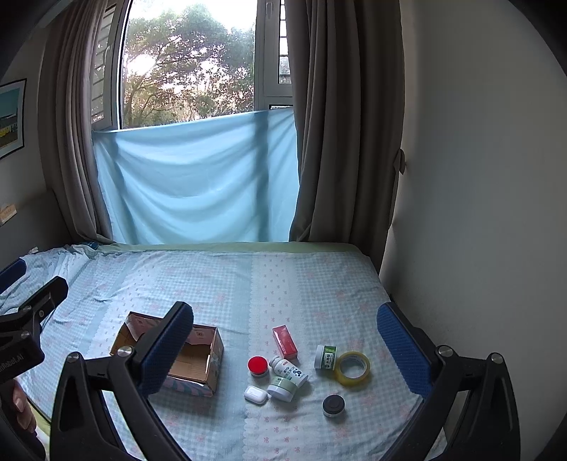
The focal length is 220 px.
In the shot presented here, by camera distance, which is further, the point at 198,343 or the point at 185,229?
the point at 185,229

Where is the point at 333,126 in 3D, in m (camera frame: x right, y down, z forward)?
(0.197, -0.458, 0.752)

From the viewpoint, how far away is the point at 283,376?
1.592 ft

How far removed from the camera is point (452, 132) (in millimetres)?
492

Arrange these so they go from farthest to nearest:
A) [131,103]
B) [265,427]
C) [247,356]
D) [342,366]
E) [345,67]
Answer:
[131,103], [345,67], [247,356], [342,366], [265,427]

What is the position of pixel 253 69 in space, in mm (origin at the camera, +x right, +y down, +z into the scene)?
(-149, -872, 830)

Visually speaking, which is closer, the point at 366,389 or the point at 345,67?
the point at 366,389

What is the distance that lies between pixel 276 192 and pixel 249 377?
903 millimetres

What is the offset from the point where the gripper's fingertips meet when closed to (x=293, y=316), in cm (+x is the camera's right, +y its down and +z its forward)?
(3.1, 20.4, 55.7)

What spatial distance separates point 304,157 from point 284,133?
25.3 centimetres

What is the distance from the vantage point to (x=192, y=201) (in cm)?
113.7

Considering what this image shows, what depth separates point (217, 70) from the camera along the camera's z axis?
0.817 m

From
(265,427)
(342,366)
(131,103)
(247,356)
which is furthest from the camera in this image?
(131,103)

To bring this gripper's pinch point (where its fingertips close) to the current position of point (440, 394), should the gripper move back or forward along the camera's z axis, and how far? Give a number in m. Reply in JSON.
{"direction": "back", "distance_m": 0.086}

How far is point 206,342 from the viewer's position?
1.858 ft

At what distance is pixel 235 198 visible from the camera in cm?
114.9

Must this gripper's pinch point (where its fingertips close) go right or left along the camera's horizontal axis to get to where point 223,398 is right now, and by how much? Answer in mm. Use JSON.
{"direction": "left", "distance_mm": 156}

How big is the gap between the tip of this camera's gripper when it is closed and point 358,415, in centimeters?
50.7

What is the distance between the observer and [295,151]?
1033 mm

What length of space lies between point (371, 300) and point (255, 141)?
0.893 meters

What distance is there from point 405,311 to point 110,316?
123.2 centimetres

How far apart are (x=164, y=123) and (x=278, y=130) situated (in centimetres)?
63.4

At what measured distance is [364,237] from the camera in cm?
107.3

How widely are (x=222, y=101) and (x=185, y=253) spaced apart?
78.8 centimetres

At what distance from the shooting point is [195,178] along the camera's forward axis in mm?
1073

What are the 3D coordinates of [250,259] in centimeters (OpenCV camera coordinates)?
(-14.3, 7.1, 92.4)

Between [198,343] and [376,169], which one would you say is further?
[376,169]
